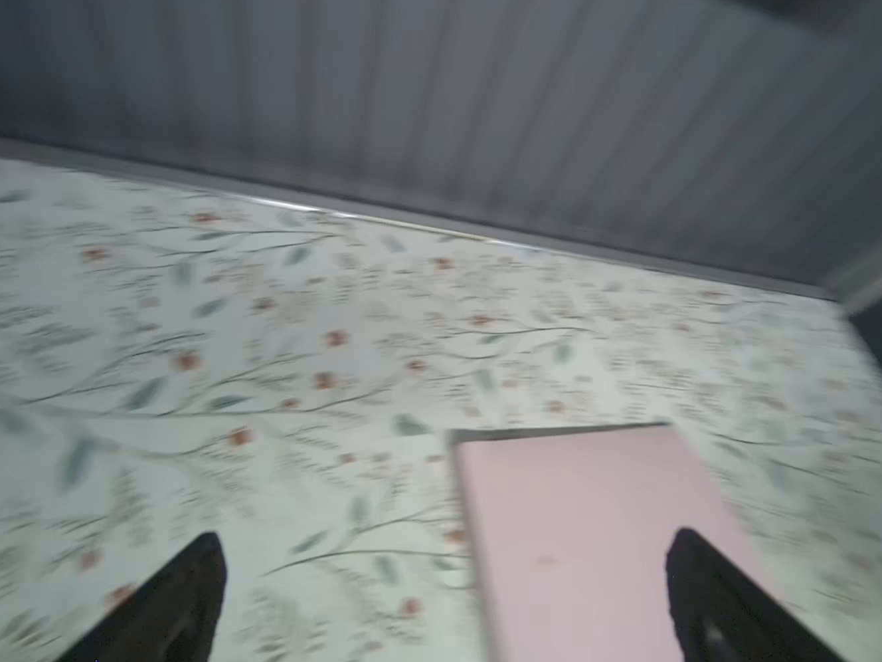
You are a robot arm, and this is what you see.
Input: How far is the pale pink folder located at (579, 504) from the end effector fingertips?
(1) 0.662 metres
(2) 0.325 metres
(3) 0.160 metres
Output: 2
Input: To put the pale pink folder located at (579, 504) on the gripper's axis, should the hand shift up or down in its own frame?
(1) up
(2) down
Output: 2
